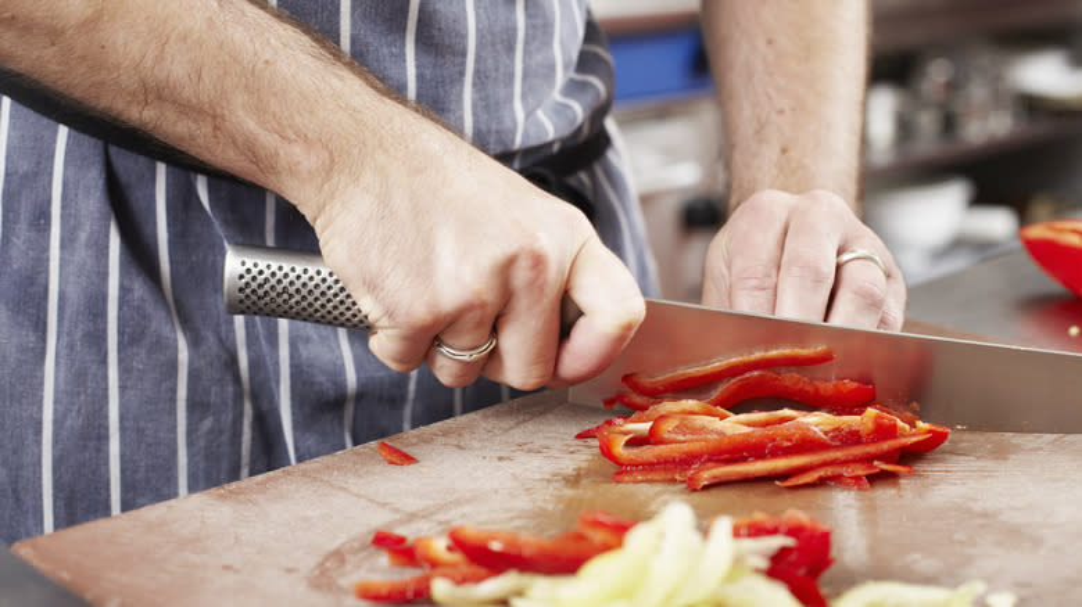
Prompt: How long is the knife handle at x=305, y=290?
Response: 4.5 in

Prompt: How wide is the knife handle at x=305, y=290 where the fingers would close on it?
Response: 0.8 in

